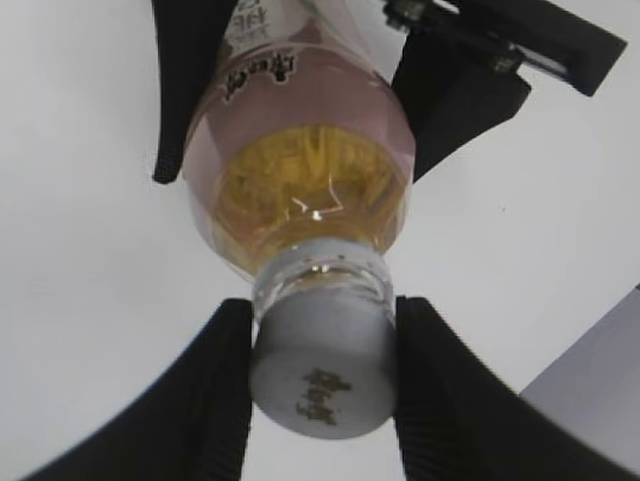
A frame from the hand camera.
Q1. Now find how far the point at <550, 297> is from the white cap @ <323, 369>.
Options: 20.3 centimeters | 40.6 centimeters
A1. 40.6 centimeters

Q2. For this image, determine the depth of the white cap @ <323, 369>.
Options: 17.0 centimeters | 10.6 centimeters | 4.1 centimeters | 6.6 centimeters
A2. 10.6 centimeters

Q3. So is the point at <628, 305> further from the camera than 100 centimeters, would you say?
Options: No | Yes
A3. No

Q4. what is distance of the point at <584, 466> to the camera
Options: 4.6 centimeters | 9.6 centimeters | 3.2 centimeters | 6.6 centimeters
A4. 6.6 centimeters

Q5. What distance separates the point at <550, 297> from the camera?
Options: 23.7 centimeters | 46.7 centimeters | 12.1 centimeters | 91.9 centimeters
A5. 46.7 centimeters

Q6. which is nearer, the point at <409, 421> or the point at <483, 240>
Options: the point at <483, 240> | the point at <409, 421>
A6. the point at <409, 421>

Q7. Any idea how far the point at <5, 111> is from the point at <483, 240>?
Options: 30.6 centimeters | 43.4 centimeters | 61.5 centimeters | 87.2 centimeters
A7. 30.6 centimeters

